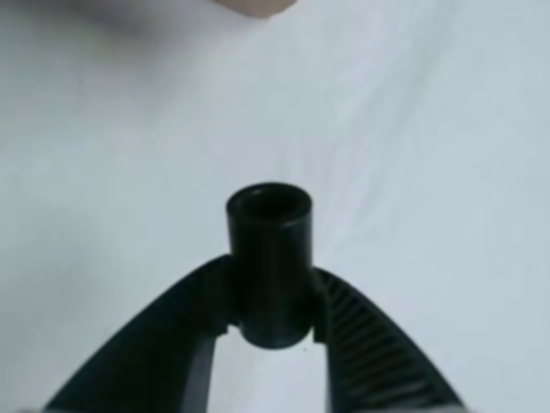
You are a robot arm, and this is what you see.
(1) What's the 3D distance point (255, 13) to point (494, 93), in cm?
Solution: about 11.1 centimeters
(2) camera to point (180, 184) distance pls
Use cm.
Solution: about 20.5 centimeters
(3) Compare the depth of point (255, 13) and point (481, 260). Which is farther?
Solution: point (481, 260)
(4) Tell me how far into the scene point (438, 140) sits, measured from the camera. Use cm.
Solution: about 21.8 centimeters
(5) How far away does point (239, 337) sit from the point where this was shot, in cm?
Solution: about 22.0 centimeters
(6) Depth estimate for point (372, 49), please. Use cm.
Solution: about 20.7 centimeters
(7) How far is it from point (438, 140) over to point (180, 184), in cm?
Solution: about 11.4 centimeters
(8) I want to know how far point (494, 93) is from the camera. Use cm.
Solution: about 21.8 centimeters
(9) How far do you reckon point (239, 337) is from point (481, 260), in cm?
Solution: about 11.8 centimeters
